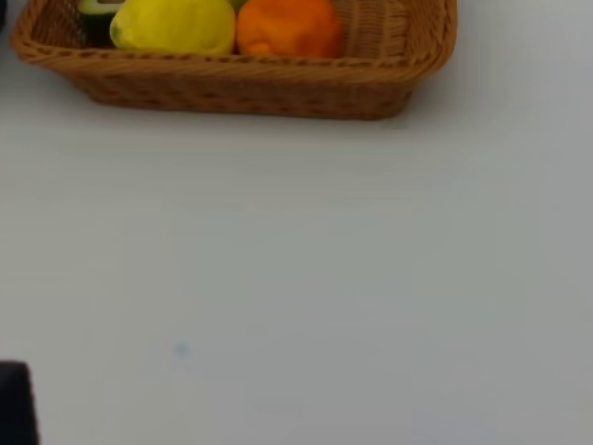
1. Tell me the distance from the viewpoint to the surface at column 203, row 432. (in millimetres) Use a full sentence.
From the lens, the surface at column 203, row 432 is about 407 millimeters away.
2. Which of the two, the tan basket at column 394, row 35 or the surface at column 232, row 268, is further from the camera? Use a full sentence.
When the tan basket at column 394, row 35 and the surface at column 232, row 268 are compared by camera distance, the farther is the tan basket at column 394, row 35.
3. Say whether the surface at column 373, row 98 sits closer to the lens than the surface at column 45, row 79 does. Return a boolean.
true
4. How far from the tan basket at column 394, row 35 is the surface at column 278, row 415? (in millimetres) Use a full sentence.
The direct distance between the surface at column 278, row 415 and the tan basket at column 394, row 35 works out to 321 millimeters.
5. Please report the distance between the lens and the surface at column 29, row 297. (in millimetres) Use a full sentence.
In this image, the depth of the surface at column 29, row 297 is roughly 471 millimeters.
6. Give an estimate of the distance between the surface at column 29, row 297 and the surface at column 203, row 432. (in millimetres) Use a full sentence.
Going straight from the surface at column 29, row 297 to the surface at column 203, row 432 covers 141 millimeters.
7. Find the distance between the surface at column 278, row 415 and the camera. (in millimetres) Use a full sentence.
The distance from the camera to the surface at column 278, row 415 comes out to 410 millimeters.
